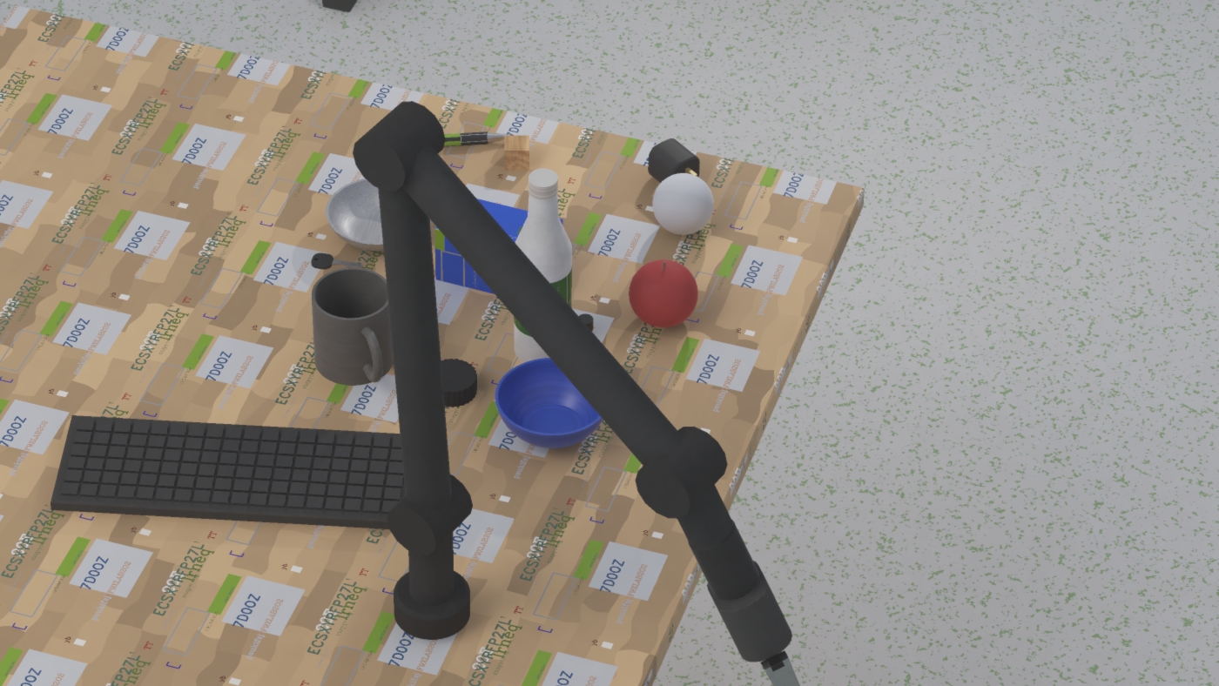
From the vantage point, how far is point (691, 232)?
4358 mm

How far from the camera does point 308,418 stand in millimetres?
4152

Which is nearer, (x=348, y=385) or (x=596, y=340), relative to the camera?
(x=596, y=340)

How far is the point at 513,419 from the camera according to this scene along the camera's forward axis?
4137 mm

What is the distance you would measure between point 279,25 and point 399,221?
2.157 metres

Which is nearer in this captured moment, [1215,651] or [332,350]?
[332,350]

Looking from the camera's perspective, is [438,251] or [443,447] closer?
[443,447]

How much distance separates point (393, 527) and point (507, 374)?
1.130ft

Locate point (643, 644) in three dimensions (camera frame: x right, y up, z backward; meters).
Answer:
(0.033, -0.293, -3.916)

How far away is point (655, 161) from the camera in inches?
174.13

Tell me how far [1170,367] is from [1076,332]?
13.3 cm

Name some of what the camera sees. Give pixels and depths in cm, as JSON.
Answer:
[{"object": "plug", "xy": [671, 160], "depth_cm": 440.9}, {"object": "key", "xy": [329, 261], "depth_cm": 433.4}]

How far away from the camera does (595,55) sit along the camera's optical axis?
5.666m

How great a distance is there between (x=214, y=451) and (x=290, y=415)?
0.102 m

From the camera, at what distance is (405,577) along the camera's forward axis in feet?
12.896

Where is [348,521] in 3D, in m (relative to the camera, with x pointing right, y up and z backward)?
(-0.260, -0.178, -4.024)

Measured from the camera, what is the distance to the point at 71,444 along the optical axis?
4097 mm

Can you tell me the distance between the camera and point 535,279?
354.0cm
